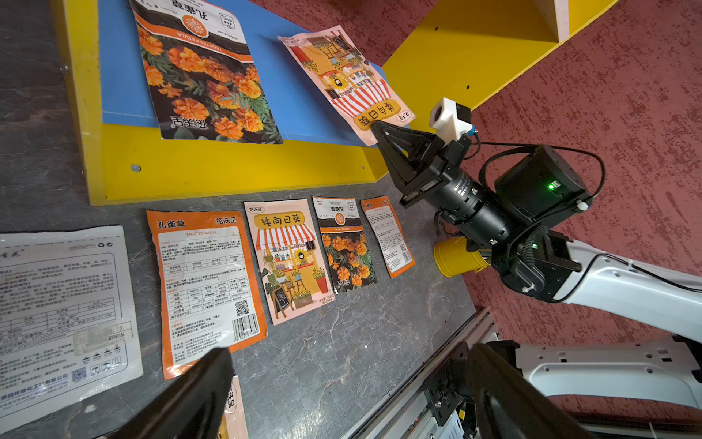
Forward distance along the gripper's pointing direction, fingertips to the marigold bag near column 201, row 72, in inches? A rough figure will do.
8 in

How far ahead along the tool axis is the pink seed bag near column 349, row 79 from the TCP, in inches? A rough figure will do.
12 in

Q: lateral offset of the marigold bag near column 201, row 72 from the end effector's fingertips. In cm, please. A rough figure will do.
left 14 cm

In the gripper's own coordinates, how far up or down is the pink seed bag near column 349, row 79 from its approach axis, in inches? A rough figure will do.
up 4 in

